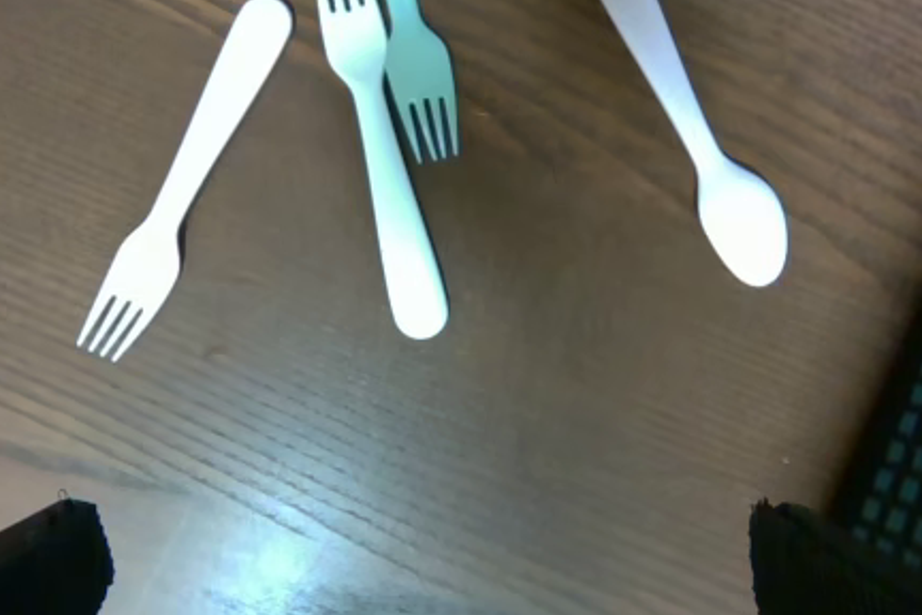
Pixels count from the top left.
Q1. teleop check: sideways distance from claw to the white spoon at (741, 212)?
A1. Right by 133 mm

Q2. Along the direction of approach, how far does the white spoon at (741, 212) lie ahead of the tips?
A2. About 202 mm

Q3. Relative to the TCP, is the white fork at (139, 282) off to the right? (yes/no)
A3. No

